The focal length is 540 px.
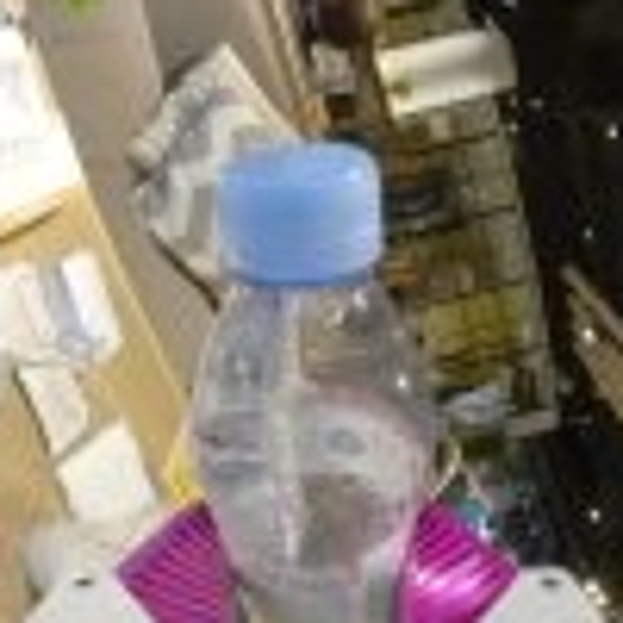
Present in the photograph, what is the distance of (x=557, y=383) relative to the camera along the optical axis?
19.690ft

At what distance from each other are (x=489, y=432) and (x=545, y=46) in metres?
4.404

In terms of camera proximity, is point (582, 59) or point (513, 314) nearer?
point (582, 59)

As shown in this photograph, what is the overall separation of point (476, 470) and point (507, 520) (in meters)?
0.827

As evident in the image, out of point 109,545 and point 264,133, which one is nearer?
point 109,545

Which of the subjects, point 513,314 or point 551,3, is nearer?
point 551,3

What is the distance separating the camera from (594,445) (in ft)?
18.218

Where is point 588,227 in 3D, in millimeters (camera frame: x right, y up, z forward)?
(2669, 785, 4724)

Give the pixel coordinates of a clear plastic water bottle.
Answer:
[308, 432]

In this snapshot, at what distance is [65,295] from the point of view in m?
0.418

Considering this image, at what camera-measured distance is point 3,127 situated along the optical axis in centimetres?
32.3

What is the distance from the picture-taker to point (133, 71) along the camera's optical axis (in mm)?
1074

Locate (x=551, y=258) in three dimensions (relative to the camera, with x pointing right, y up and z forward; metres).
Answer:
(2.644, 0.563, 5.589)

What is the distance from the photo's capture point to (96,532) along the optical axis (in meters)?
0.313

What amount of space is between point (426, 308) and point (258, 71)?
16.905 ft

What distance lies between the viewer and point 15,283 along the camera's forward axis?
37.8cm

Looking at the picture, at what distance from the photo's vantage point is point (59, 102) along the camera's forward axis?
0.845 m

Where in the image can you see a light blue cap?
(302, 208)

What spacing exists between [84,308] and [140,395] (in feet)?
0.441
